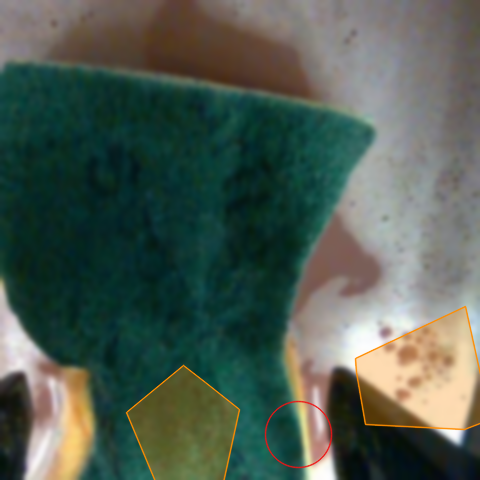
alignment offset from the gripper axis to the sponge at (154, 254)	left: 5 millimeters; up: 31 millimeters
